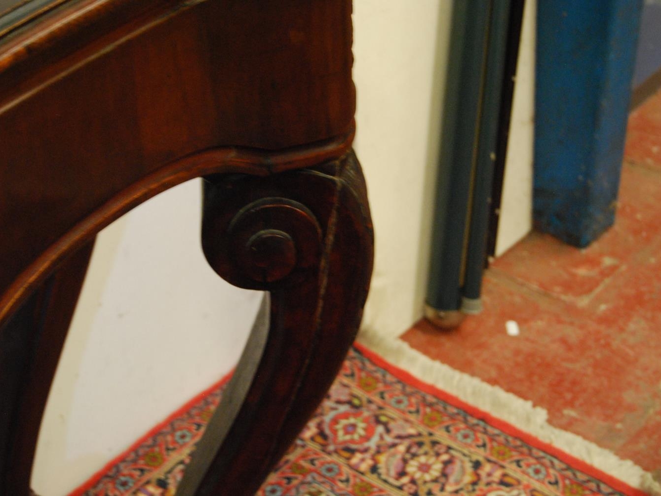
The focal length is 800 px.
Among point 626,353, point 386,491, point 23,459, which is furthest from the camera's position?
point 626,353

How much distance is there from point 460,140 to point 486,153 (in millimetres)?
69

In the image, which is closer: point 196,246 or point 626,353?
point 196,246

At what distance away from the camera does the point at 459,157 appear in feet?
5.00

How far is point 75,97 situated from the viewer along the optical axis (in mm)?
413

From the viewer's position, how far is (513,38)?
1.53 m

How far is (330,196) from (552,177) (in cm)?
148

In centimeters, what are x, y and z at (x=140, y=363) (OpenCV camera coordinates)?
(-31, 19, 129)

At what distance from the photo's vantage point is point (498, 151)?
1635 mm

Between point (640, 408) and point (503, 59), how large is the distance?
0.70 metres

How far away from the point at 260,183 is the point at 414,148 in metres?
1.02

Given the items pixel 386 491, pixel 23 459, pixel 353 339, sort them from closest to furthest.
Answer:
pixel 353 339 → pixel 23 459 → pixel 386 491

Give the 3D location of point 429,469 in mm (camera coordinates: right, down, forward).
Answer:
(164, 367, 1324)

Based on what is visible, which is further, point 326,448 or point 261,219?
point 326,448

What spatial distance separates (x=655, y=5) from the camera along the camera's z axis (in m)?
2.46

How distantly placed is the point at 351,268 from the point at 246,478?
0.70 feet

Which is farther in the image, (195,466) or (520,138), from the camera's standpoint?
(520,138)

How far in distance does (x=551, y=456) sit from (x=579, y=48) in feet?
2.91

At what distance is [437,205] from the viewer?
161 centimetres

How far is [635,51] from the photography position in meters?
1.78

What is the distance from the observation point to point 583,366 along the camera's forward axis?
5.26 feet

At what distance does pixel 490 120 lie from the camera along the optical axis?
1.51 m

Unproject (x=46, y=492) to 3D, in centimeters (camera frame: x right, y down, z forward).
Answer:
(-44, 38, 123)
